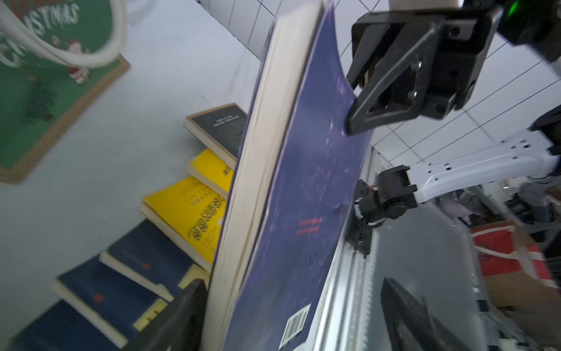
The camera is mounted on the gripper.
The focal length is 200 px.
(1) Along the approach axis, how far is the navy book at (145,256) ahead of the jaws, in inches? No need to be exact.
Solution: 4 inches
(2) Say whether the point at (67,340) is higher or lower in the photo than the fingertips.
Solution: lower
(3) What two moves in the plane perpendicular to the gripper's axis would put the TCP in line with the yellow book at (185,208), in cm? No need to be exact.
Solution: left by 14 centimeters, down by 7 centimeters
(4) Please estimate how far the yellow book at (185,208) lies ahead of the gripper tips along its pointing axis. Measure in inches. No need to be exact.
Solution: 6 inches
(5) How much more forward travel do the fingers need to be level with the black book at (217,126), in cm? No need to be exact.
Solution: 30 centimeters
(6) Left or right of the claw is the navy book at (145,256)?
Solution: left
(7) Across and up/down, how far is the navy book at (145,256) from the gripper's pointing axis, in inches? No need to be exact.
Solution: left by 6 inches, down by 3 inches
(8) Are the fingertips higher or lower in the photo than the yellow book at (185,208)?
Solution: lower
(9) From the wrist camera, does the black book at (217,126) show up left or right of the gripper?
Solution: left
